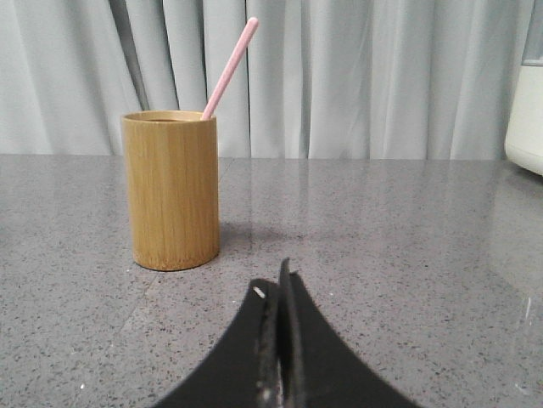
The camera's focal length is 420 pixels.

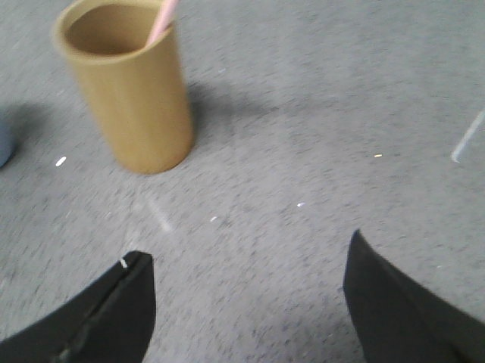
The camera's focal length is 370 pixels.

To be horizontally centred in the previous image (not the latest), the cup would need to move right.
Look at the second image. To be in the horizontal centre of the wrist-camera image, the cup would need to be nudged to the right.
